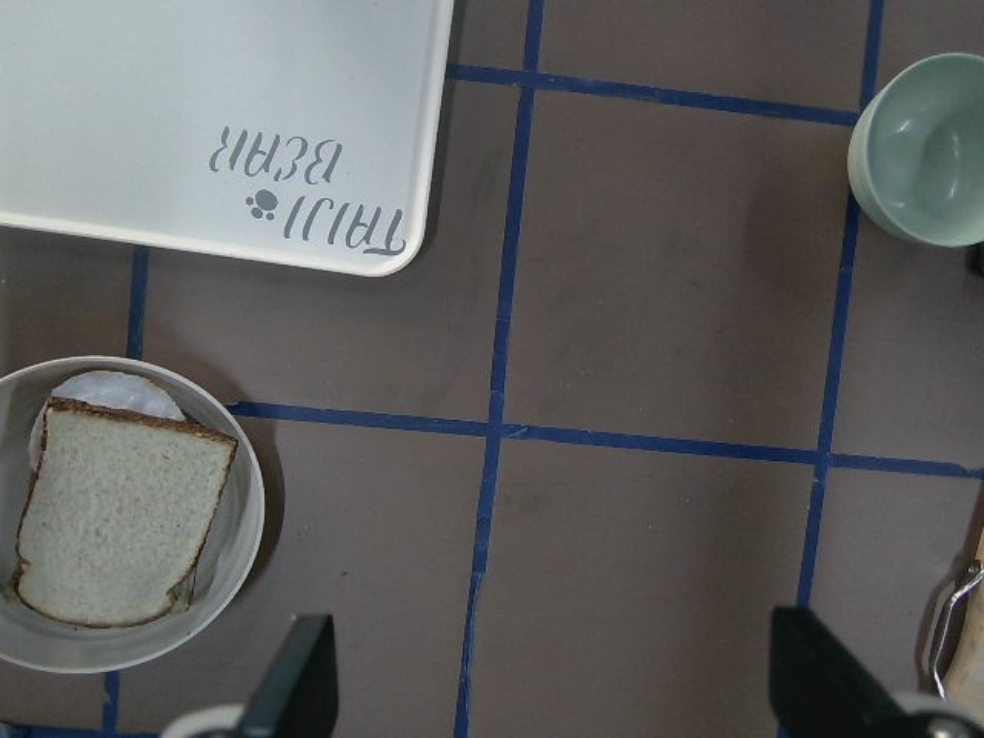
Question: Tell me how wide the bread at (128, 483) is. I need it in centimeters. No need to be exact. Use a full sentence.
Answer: The bread at (128, 483) has a width of 11 cm.

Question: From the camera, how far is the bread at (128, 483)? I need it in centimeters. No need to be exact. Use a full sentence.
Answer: The bread at (128, 483) has a depth from the camera of 46 cm.

